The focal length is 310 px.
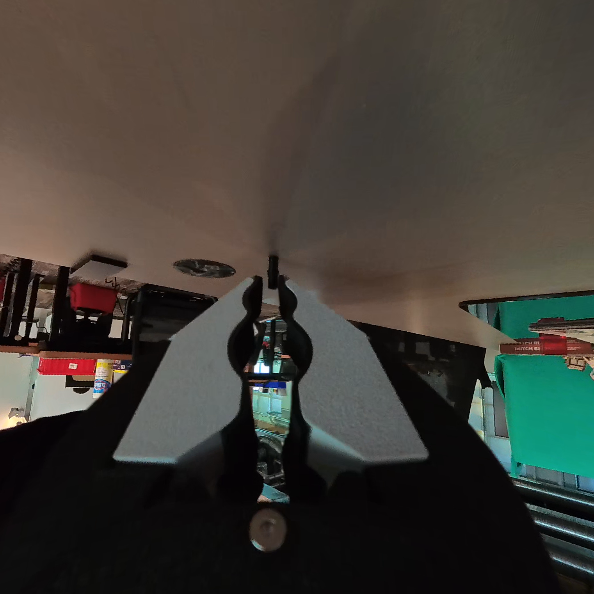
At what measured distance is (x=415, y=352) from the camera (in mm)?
878

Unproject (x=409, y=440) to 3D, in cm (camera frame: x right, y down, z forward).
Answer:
(2.4, 3.1, 6.7)

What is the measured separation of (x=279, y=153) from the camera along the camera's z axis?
0.08 metres

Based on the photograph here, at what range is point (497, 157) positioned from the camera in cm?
8.4

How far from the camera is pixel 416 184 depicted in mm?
95

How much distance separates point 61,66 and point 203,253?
101 mm

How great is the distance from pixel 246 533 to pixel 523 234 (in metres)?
0.14

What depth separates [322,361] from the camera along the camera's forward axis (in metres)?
0.09

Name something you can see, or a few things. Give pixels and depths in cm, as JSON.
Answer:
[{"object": "small black pin", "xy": [272, 264], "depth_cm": 15.6}]

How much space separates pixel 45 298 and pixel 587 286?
14.268 ft

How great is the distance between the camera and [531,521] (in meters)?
0.06

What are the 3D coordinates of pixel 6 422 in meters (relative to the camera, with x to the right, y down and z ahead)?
(-3.704, 1.609, 3.642)

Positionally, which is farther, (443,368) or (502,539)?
(443,368)

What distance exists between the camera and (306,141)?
3.04 inches

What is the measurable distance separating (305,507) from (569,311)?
324mm

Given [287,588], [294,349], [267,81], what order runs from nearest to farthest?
[287,588]
[267,81]
[294,349]

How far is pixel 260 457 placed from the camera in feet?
15.56

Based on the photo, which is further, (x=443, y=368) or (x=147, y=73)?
(x=443, y=368)
